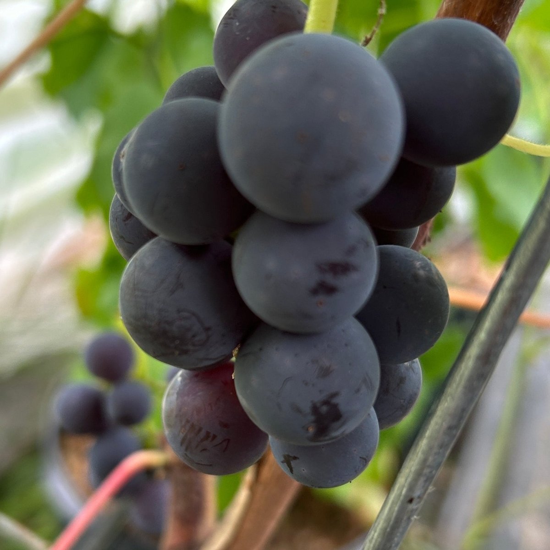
How much distance lies between the surface at 505,73 and the round grape at 310,127, point to point?
a) 1.1 inches
b) 1.7 inches
c) 2.7 inches
a
The round grape at 310,127 is less than 2 inches from camera, true?
a) No
b) Yes
a
How far away does the surface at 289,258 sit from the point where this was shot?
a) 4.0 inches
b) 2.0 inches
c) 8.1 inches
d) 1.0 inches
a
Is it more than 10 inches from the camera to the surface at 198,180?
a) Yes
b) No
b
Next, the distance between the surface at 289,258 and the surface at 198,180.
0.6 inches
